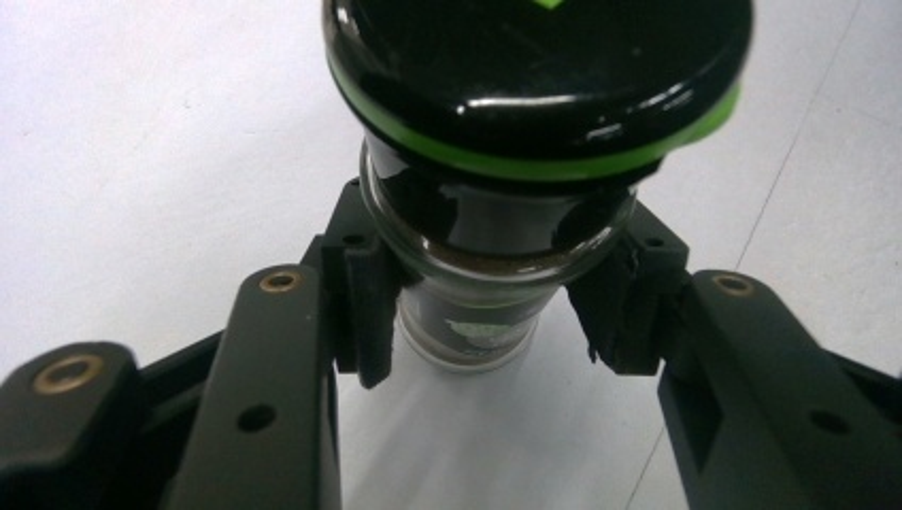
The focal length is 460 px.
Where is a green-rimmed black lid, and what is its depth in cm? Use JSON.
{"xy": [524, 90], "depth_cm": 3.5}
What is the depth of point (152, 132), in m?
0.166
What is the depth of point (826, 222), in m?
0.157
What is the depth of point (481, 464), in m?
0.123
